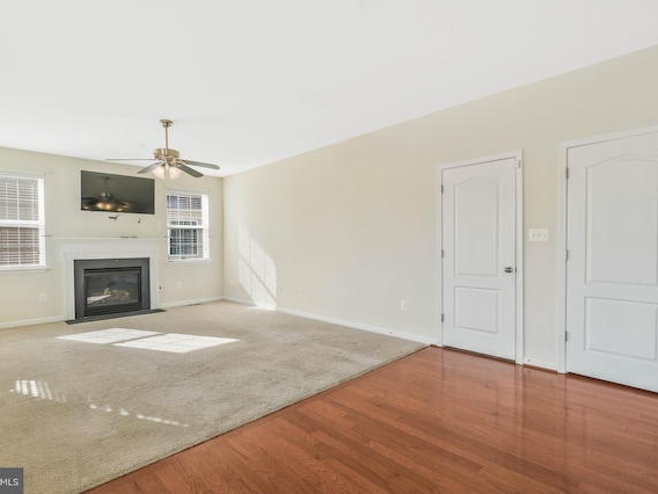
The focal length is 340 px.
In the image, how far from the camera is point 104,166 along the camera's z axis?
5887 millimetres

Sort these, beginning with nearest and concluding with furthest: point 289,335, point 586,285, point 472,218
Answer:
1. point 586,285
2. point 472,218
3. point 289,335

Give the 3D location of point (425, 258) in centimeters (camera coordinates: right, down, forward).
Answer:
(117, 13, 418)

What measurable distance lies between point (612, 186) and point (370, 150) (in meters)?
2.65

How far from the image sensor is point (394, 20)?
235 cm

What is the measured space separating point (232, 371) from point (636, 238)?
373 cm

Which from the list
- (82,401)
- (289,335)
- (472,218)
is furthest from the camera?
(289,335)

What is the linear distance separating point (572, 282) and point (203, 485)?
337 centimetres

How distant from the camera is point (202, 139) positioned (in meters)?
4.82

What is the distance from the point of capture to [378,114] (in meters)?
4.06

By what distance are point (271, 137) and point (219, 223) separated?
3301mm

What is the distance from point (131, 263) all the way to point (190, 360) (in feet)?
11.4

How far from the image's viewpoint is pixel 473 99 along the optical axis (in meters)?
3.72

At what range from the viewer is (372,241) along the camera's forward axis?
4.72 meters

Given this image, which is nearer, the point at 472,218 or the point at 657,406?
the point at 657,406

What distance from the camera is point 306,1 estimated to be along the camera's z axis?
2140 mm

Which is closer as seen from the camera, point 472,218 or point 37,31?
point 37,31

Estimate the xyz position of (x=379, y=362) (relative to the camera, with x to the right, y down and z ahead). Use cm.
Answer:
(52, 120, 355)

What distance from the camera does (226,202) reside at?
24.3 feet

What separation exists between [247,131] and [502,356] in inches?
160

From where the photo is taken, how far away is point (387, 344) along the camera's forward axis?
13.6 ft

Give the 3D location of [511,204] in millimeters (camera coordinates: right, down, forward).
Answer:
(1852, -431, 3538)

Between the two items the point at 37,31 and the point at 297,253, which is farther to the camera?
the point at 297,253
